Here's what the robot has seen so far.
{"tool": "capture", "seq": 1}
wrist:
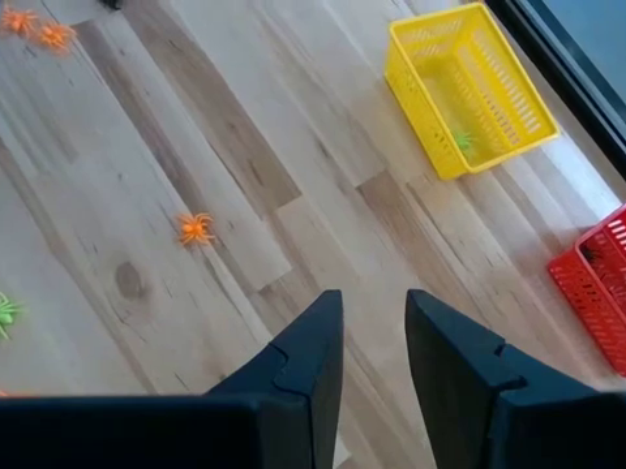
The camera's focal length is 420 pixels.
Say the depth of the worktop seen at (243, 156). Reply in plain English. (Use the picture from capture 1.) It's roughly 370 mm from the lens.
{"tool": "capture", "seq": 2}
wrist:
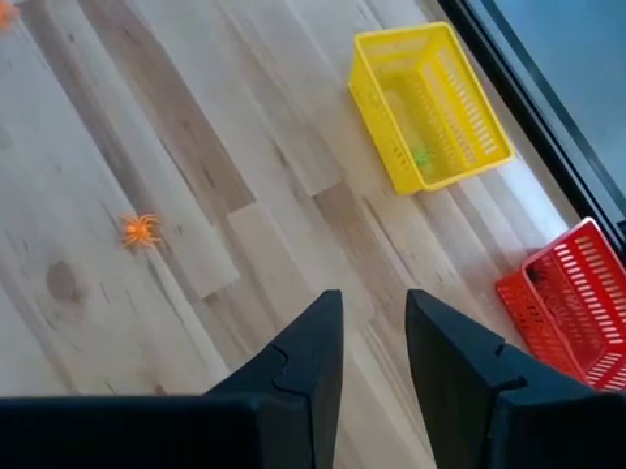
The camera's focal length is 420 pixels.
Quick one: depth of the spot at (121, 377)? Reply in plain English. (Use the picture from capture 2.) It's 301 mm away.
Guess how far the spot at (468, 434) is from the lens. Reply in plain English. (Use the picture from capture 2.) About 67 mm from the camera.
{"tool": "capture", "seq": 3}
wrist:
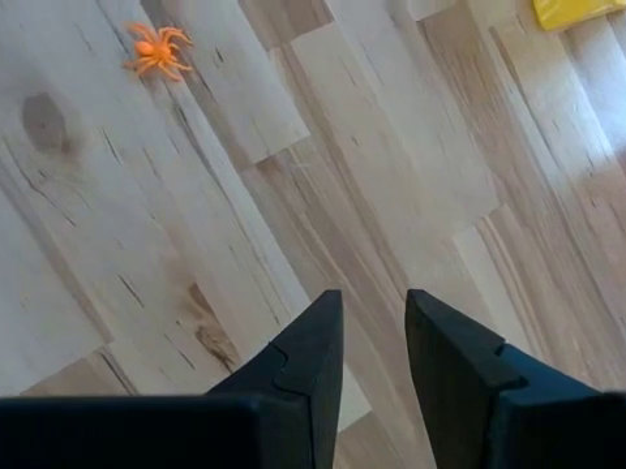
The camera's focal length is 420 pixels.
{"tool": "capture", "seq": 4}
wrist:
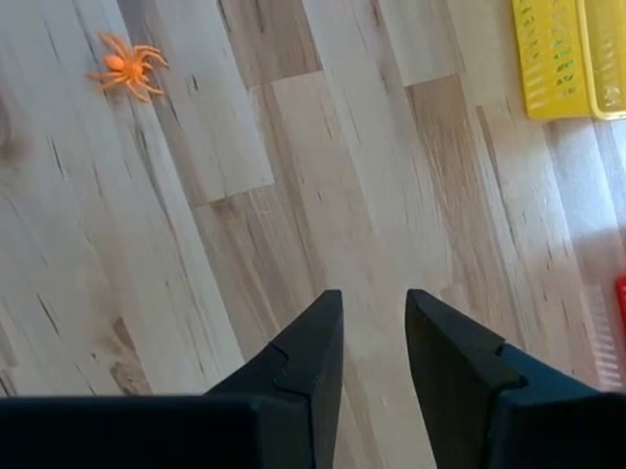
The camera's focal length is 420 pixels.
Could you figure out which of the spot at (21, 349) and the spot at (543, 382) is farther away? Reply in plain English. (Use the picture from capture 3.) My answer is the spot at (21, 349).
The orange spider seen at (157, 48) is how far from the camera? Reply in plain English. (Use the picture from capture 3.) I'd estimate 210 mm.
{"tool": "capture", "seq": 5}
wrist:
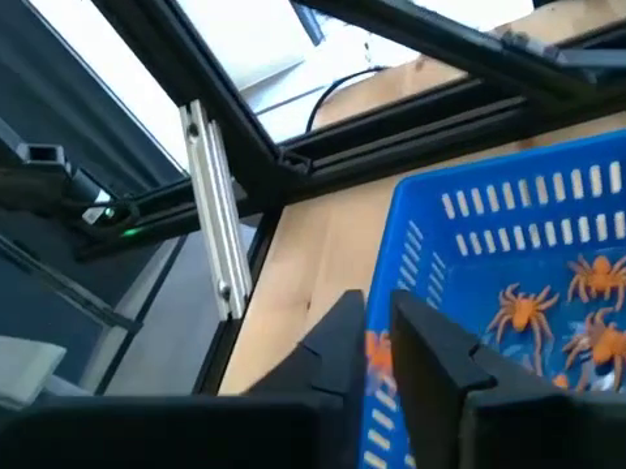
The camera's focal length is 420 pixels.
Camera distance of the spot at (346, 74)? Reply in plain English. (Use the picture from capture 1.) That's 413 mm.
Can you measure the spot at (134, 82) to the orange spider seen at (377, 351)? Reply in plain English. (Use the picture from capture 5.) About 2365 mm.
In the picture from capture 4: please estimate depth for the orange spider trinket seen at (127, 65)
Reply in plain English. Around 197 mm.
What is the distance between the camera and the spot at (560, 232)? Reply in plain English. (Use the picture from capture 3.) Around 255 mm.
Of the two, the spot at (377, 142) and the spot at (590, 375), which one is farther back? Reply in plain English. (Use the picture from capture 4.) The more distant is the spot at (590, 375).
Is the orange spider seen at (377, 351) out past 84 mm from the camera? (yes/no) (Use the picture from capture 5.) yes
